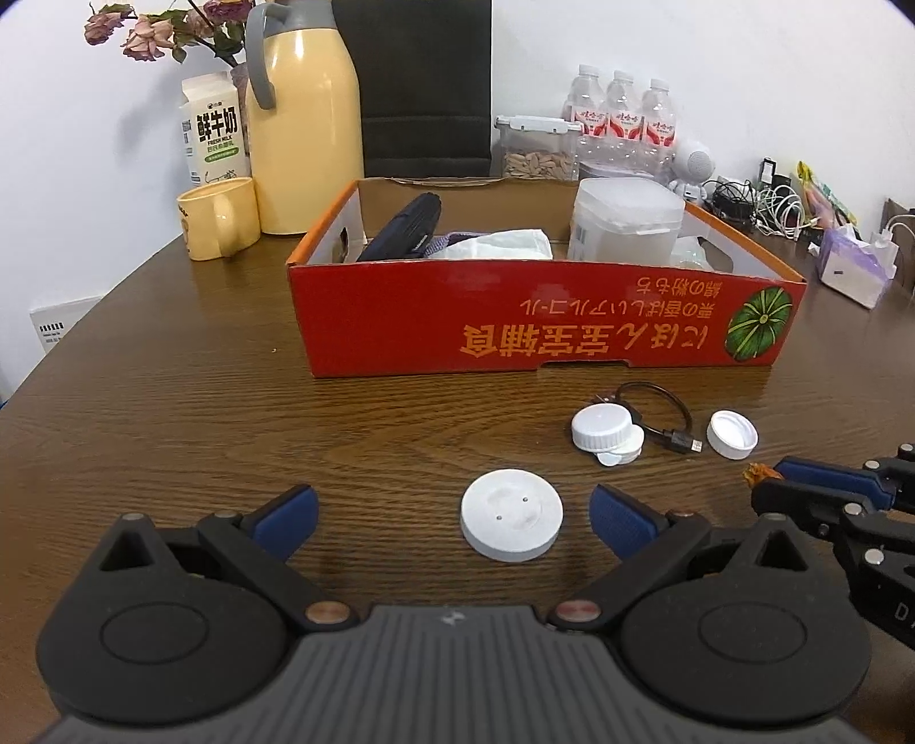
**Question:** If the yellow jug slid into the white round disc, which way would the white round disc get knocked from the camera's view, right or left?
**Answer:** right

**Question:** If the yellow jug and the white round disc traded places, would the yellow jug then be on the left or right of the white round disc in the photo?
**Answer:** right

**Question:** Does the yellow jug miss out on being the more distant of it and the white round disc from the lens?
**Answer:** no

